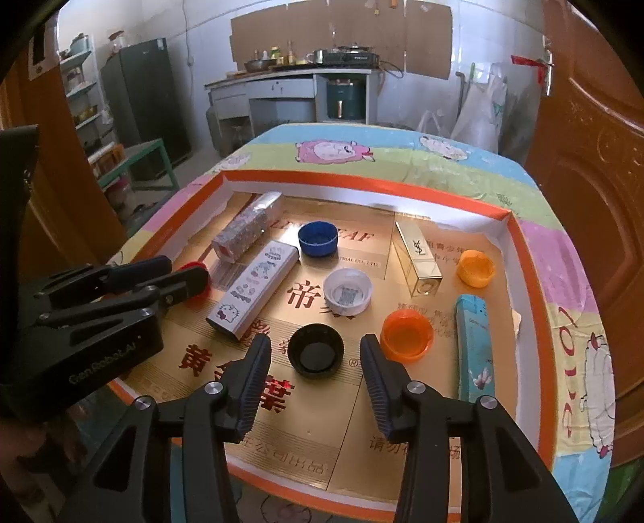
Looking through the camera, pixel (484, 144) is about 902 mm away.
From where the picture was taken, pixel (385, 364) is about 91 mm away.
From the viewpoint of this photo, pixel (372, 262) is 179 mm away.
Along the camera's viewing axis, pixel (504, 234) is 176 mm out.
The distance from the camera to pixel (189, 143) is 2207 mm.
